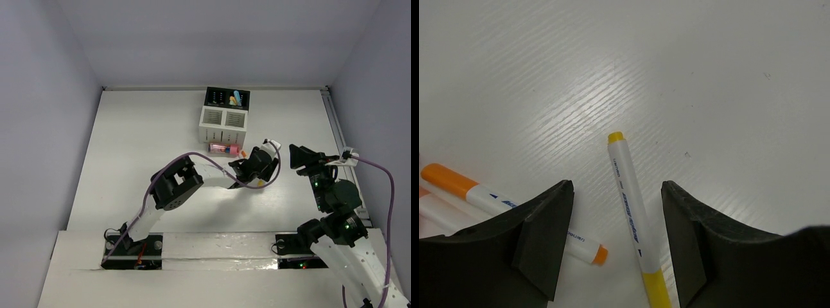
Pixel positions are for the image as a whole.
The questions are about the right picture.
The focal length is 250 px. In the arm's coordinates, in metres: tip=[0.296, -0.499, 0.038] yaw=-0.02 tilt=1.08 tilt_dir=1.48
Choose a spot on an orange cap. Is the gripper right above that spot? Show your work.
Orange cap: pixel (457, 181)
Where the gripper would land: (614, 187)
Offset right in the image ≈ -0.095 m
Offset up in the image ≈ 0.003 m
Image right, in the arm's axes = (cos(yaw), sin(yaw)) = (cos(-0.02), sin(-0.02)) = (1.000, -0.020)
Image up, in the arm's axes = (-sin(yaw), cos(yaw)) = (0.020, 1.000)
Move = offset right × image right + offset up × image up = -0.095 × (1.000, -0.020) + 0.003 × (0.020, 1.000) = (-0.095, 0.005) m
Goal = tip + move = (0.296, -0.499) + (-0.095, 0.005) = (0.201, -0.494) m
Distance to move = √((-0.095)² + 0.005²) = 0.095 m
Lined up (within 0.02 m)? 0.095 ≥ 0.02, so no
